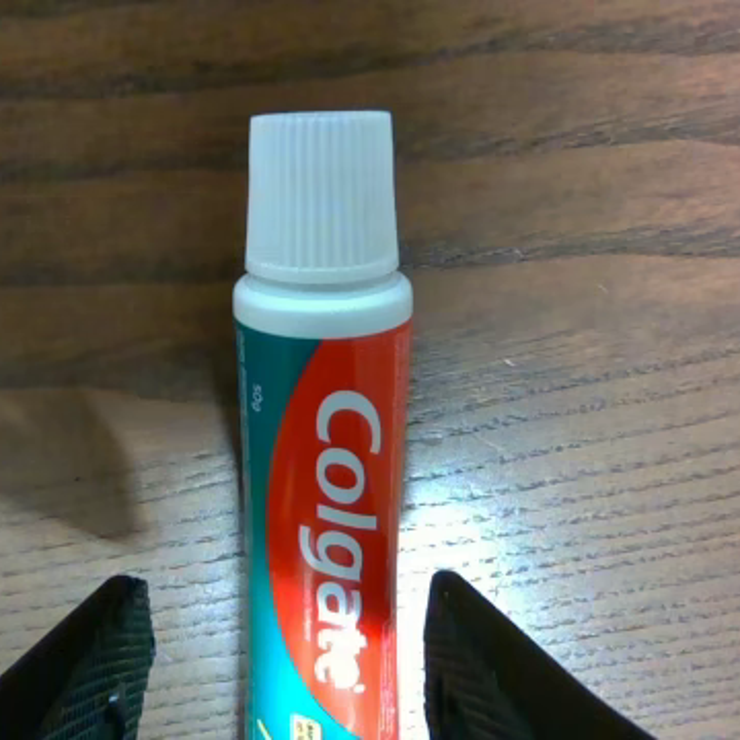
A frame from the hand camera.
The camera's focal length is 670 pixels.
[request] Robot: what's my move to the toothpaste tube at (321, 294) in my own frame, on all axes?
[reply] 0.7 centimetres to the right, 4.7 centimetres up, 0.0 centimetres forward
